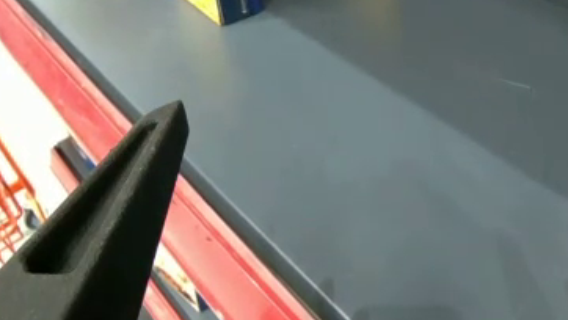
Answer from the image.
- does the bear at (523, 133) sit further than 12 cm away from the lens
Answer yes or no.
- I don't see any bear in this image.
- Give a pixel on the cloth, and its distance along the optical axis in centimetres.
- I don't see any cloth in this image.
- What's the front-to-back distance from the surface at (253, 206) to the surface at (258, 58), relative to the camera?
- 8.2 cm.
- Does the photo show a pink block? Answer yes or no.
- No.
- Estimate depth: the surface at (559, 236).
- 23.1 cm.
